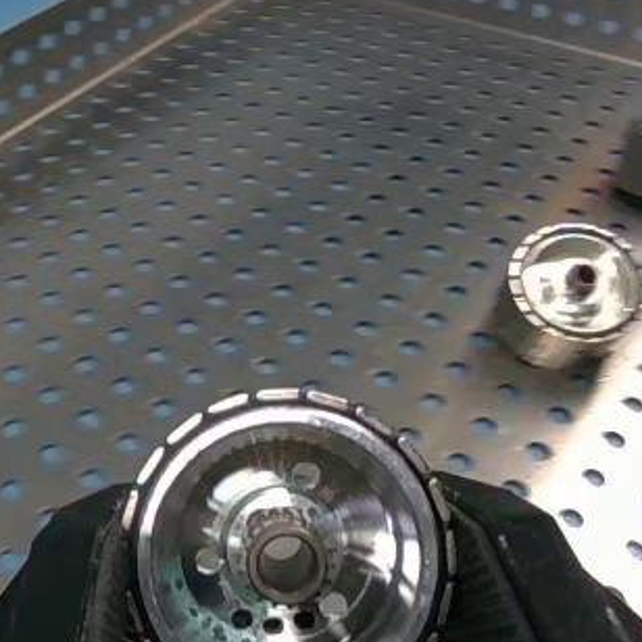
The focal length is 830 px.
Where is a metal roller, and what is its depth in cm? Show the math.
Position in the image: (576, 288)
Edge pixels: (552, 368), (593, 226)
Size in pixels = √((593 − 552)² + (368 − 226)²) = 148 px
True size ≈ 4.5 cm
Distance = focal length × true size / size in pixels = 830 × 4.5 / 148 = 25.2 cm
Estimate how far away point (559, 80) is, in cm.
37.6
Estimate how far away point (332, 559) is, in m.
0.089
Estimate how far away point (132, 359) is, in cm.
26.8
